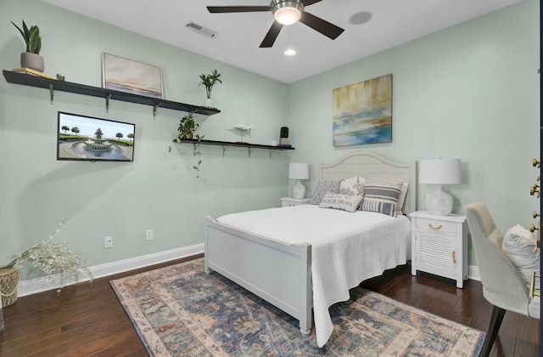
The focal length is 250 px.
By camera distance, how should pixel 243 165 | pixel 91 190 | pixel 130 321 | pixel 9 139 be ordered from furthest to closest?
pixel 243 165, pixel 91 190, pixel 9 139, pixel 130 321

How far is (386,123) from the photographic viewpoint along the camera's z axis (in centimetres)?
350

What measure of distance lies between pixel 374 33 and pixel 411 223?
2.32 meters

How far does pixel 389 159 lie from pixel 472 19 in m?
1.74

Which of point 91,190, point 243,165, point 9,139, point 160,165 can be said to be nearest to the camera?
point 9,139

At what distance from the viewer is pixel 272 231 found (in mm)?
2238

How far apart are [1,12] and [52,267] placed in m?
2.38

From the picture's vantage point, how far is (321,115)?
4328mm

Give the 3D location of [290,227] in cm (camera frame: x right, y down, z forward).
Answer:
(18, 45, 233)

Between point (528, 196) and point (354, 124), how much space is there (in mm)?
2091

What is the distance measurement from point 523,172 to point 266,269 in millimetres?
2672

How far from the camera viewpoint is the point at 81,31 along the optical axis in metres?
2.72

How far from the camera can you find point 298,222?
8.29ft

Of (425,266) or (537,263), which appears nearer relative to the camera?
(537,263)

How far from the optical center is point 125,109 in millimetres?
3016

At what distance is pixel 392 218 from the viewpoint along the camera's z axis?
286 centimetres

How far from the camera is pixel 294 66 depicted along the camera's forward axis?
4090 millimetres

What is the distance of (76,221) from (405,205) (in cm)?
385

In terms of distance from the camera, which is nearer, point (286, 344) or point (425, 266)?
point (286, 344)

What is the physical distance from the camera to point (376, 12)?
2.65m

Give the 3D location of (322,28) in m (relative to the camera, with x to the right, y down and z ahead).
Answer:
(0.47, -1.36, 2.31)

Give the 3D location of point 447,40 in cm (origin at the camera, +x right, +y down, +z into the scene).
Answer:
(207, -162, 298)
